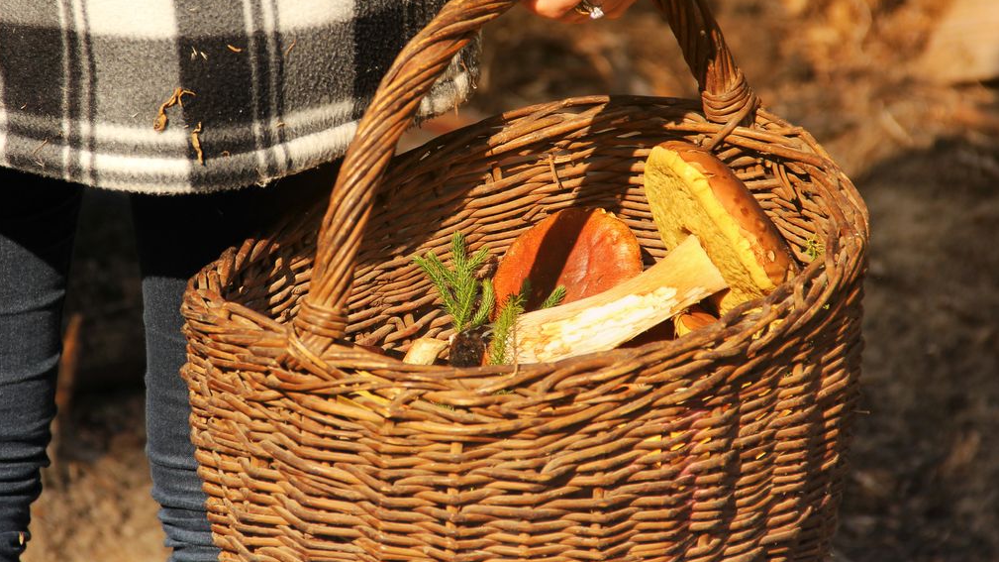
Prompt: How long is it, the basket rim in centimetres? Digits only.
Response: 38.4

Prompt: How long is it, the mushroom cap at pixel (716, 219) in centimetres? Digits only.
Response: 11.1

Prompt: How wide is the mushroom at pixel (689, 266), so I know how far to open the claw in centimetres? Digits only.
Response: 9.8

